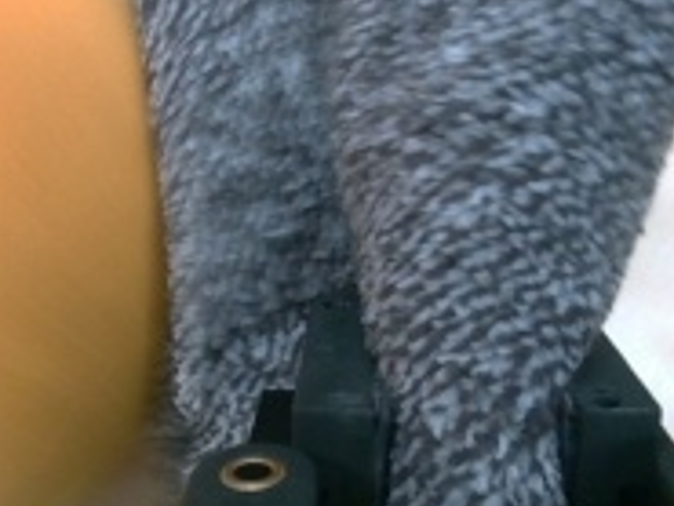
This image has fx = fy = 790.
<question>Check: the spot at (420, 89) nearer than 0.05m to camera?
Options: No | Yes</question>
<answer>No</answer>
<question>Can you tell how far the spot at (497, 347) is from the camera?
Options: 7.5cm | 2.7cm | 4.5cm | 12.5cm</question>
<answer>7.5cm</answer>
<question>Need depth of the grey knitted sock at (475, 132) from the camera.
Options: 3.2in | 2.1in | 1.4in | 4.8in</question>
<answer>3.2in</answer>
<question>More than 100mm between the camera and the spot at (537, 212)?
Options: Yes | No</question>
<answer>No</answer>
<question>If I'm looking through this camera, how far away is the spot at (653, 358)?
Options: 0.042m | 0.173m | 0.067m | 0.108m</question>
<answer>0.173m</answer>
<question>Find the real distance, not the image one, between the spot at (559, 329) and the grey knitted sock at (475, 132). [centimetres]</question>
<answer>2.1cm</answer>
